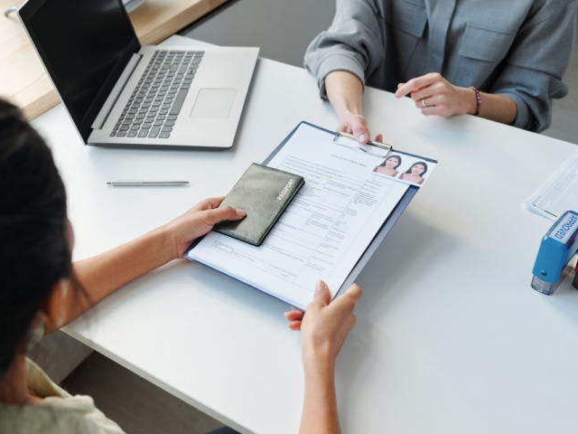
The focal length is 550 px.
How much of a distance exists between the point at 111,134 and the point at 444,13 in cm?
74

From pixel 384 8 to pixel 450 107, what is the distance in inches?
14.1

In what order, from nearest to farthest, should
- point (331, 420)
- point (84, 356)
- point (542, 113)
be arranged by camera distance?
point (331, 420), point (542, 113), point (84, 356)

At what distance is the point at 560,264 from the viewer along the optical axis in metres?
0.71

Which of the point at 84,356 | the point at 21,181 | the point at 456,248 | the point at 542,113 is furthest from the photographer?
the point at 84,356

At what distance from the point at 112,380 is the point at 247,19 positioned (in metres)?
1.22

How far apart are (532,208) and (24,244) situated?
2.39ft

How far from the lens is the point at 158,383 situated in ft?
2.24

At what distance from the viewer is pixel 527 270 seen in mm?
781

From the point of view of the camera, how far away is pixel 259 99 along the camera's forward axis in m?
1.12

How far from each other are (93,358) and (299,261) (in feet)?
3.20

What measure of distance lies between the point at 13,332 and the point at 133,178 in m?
0.52

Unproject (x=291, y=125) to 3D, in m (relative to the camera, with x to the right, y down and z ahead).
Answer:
(0.00, -0.17, 1.05)

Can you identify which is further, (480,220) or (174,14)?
(174,14)

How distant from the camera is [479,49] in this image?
1.19 m

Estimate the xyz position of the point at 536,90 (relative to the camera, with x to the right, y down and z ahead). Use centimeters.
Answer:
(51, -26, 116)

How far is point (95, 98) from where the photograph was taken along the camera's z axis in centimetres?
107

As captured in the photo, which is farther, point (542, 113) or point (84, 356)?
point (84, 356)

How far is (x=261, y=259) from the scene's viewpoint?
2.55 feet

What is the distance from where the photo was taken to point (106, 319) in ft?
2.46

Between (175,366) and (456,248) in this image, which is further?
(456,248)

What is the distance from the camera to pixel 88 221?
887 millimetres

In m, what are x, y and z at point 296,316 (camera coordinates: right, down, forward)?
(0.01, 0.13, 0.72)
